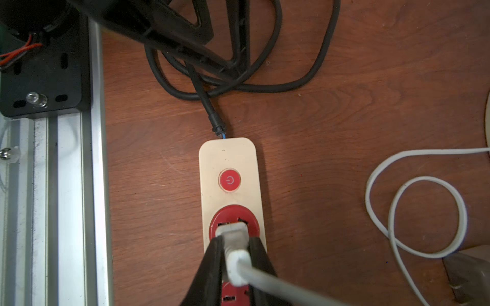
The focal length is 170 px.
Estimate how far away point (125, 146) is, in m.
0.158
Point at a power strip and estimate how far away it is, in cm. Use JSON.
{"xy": [228, 158], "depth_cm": 13.0}
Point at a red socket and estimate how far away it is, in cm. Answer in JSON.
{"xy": [254, 225], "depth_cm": 12.3}
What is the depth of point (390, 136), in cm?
17.1
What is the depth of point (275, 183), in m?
0.158
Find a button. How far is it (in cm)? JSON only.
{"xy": [229, 180], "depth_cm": 12.8}
